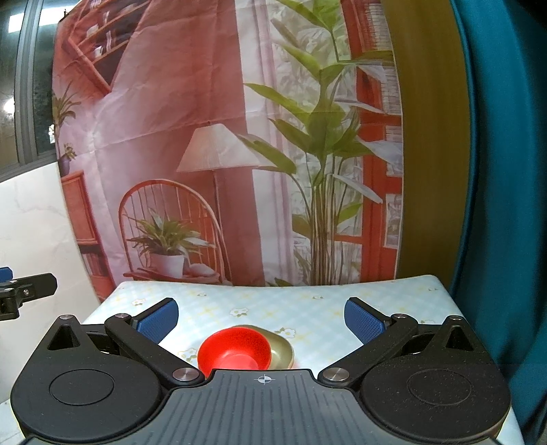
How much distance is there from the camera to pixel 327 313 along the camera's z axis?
550mm

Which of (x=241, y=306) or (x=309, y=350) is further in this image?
(x=241, y=306)

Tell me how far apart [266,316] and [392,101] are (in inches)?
23.63

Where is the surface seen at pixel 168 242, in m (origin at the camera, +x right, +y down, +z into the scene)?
(-0.303, 0.009, 0.800)

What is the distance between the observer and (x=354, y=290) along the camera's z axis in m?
0.618

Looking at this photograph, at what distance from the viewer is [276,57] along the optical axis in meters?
0.516

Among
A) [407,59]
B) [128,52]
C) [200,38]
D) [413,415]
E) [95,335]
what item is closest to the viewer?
[413,415]

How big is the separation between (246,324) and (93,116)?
2.751 ft

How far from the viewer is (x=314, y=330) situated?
1.657ft

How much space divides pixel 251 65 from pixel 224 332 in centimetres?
60.9

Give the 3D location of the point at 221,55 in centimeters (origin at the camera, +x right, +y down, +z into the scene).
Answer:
(-10.5, -48.1, 53.8)

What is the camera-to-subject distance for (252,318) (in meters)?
0.570

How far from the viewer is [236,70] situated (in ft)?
1.802

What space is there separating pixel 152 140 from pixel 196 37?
0.334m

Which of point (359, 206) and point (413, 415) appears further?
point (359, 206)

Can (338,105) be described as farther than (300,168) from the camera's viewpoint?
No

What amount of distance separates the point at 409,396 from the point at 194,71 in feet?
2.461

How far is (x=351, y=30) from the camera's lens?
1.456ft

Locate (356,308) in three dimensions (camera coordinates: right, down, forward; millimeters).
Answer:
(46, 34, 116)

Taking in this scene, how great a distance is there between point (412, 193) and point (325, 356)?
1.493 ft

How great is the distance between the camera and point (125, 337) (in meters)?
0.068

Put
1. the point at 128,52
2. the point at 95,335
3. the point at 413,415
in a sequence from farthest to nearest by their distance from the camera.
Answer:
the point at 128,52, the point at 95,335, the point at 413,415

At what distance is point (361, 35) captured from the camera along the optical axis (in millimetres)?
443
